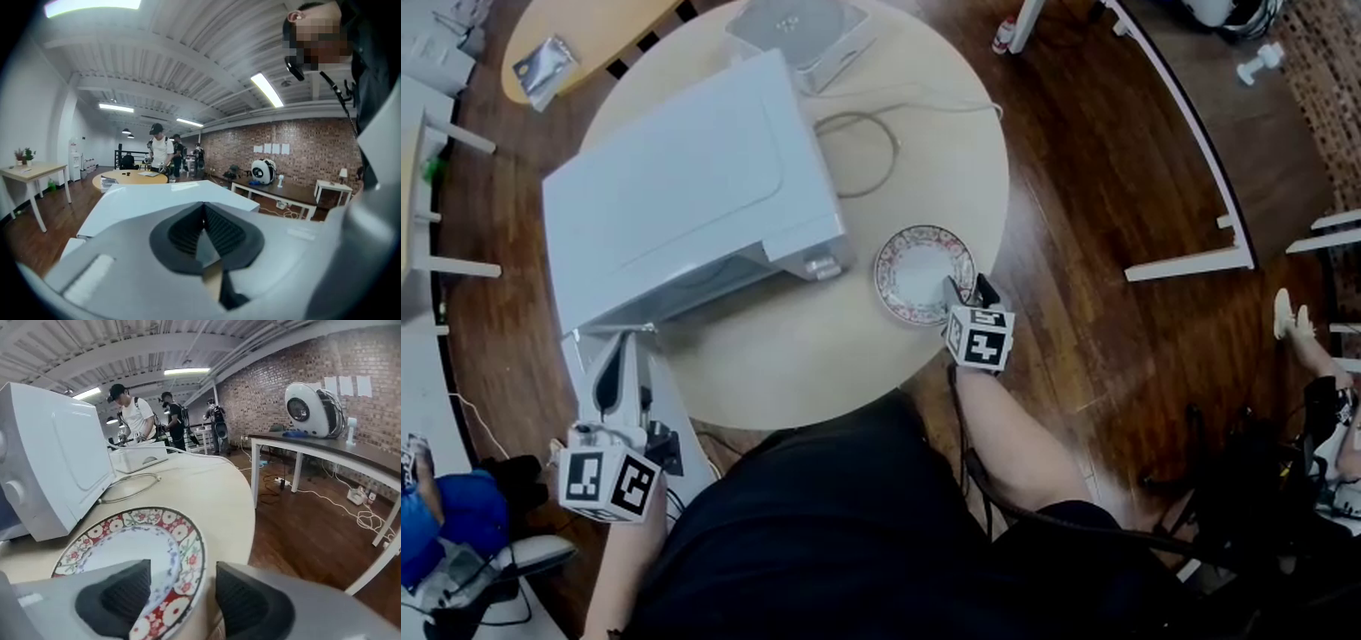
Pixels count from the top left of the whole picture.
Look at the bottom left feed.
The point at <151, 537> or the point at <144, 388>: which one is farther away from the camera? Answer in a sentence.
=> Given the point at <151, 537> and the point at <144, 388>, the farther one from the lens is the point at <144, 388>.
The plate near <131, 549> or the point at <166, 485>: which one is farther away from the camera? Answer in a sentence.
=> Given the plate near <131, 549> and the point at <166, 485>, the farther one from the lens is the point at <166, 485>.
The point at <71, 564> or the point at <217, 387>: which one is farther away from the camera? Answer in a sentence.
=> Given the point at <71, 564> and the point at <217, 387>, the farther one from the lens is the point at <217, 387>.
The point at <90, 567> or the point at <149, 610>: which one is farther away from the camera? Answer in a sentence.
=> Given the point at <90, 567> and the point at <149, 610>, the farther one from the lens is the point at <90, 567>.
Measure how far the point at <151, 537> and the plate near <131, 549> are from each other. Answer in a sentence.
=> The real-world distance between the point at <151, 537> and the plate near <131, 549> is approximately 0.028 m.
